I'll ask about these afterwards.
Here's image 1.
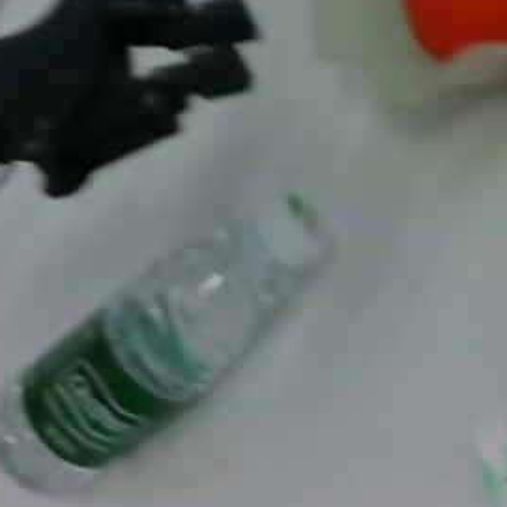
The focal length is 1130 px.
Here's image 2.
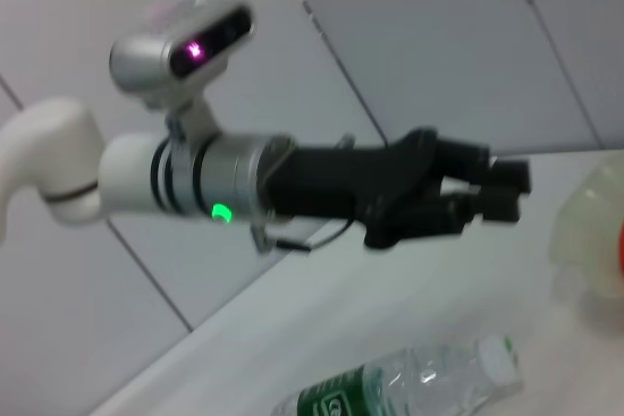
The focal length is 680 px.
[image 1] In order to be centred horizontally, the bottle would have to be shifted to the right.
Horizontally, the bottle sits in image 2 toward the right.
